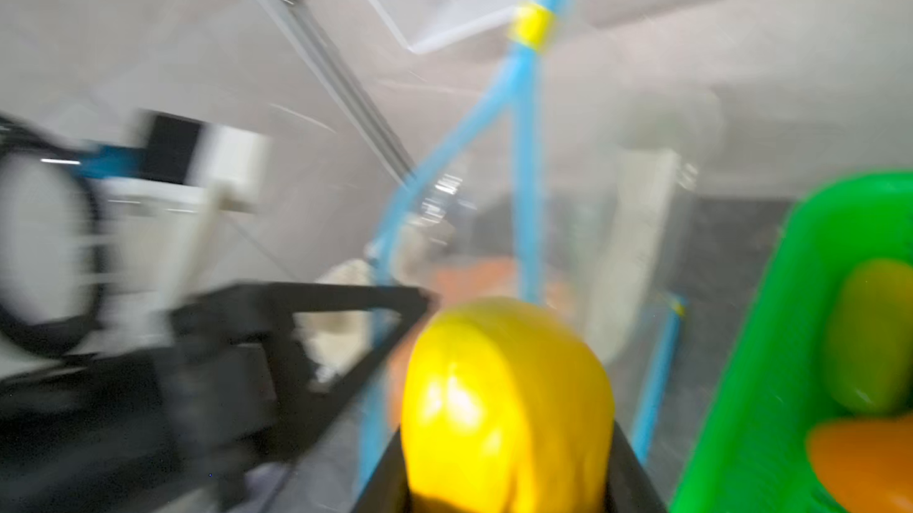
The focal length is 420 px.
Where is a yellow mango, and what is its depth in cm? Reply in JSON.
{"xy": [509, 419], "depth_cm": 6.5}
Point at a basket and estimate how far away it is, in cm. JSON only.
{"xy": [781, 341], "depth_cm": 28.4}
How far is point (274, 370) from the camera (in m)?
0.16
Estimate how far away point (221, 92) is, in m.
0.64
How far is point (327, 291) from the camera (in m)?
0.19
